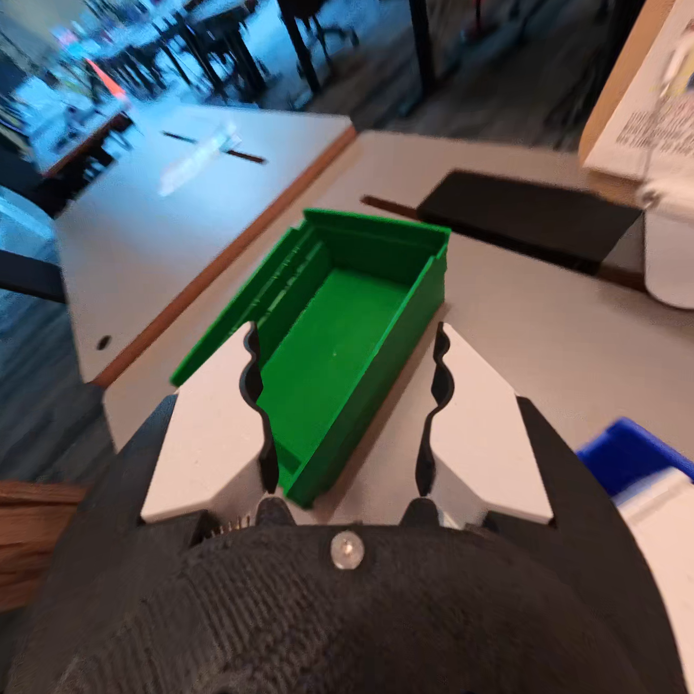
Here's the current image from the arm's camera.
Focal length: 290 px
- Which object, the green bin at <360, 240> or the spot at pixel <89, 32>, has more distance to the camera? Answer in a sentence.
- I think the spot at pixel <89, 32>.
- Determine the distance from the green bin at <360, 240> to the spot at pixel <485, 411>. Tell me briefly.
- Close to 33.7 cm.
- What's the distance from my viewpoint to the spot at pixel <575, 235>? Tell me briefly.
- About 34.0 cm.
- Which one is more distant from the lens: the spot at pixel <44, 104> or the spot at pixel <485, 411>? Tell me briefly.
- Farther: the spot at pixel <44, 104>
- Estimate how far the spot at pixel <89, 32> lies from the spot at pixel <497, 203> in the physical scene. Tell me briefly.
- 704.2 cm
